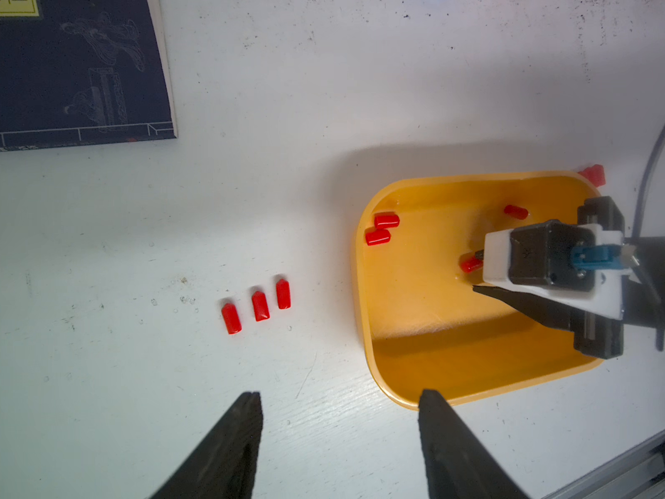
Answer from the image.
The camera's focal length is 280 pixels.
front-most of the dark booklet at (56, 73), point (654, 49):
the dark booklet at (56, 73)
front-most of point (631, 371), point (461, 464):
point (461, 464)
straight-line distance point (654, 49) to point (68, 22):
0.659 m
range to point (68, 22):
0.217 m
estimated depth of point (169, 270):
0.239 m
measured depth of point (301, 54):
0.268 m
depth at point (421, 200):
0.264 m
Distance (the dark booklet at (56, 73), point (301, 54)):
0.194 m
